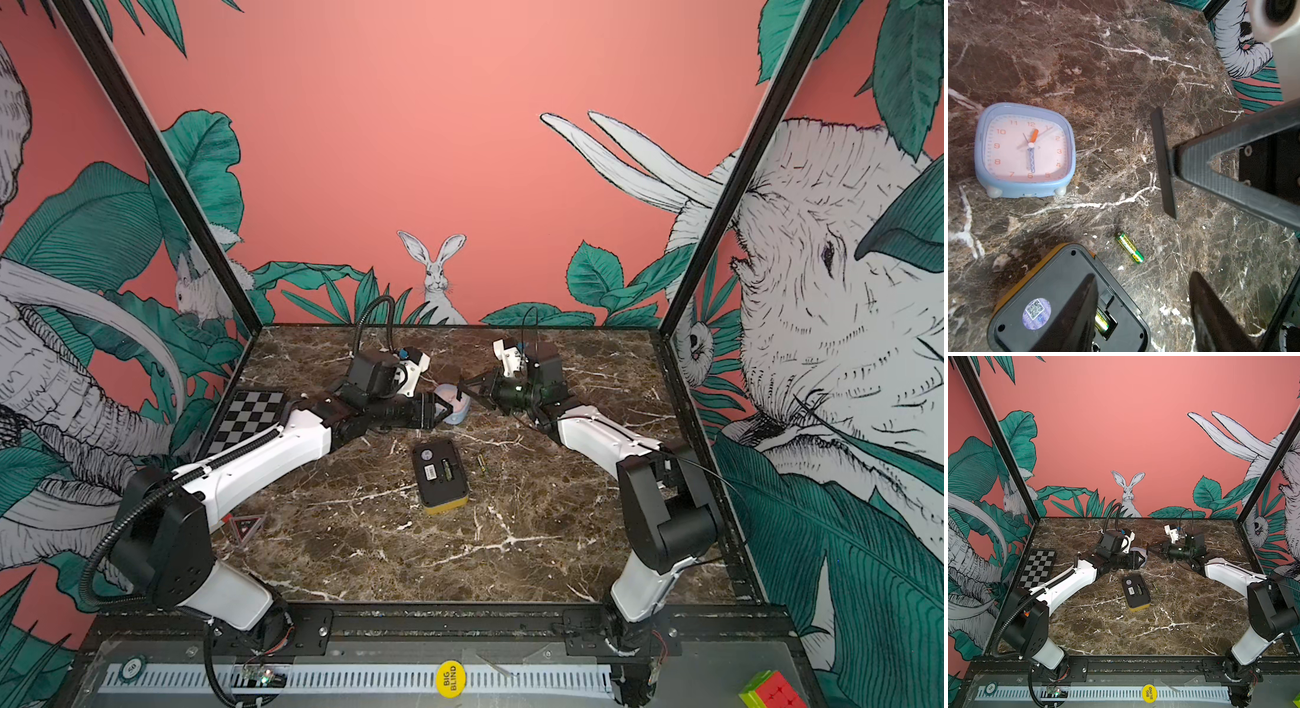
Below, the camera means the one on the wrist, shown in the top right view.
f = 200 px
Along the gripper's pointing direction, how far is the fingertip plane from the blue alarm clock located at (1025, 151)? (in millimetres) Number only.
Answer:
133
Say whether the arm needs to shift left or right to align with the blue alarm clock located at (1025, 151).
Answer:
left
